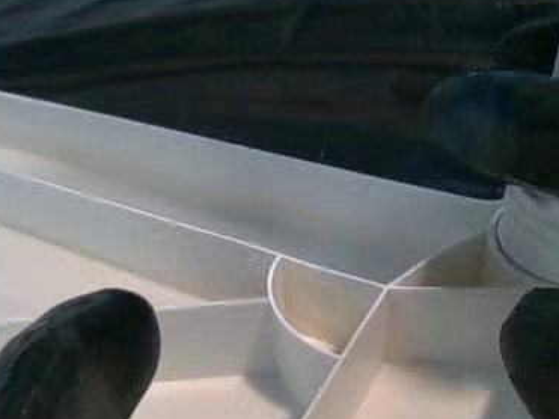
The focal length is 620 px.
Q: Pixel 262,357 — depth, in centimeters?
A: It's roughly 18.1 cm from the lens.
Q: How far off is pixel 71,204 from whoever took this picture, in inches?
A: I'd estimate 9.3 in.
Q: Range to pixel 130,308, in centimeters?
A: I'd say 9.2 cm.
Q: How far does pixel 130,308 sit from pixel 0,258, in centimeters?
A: Looks like 18.0 cm.
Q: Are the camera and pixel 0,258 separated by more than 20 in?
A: no
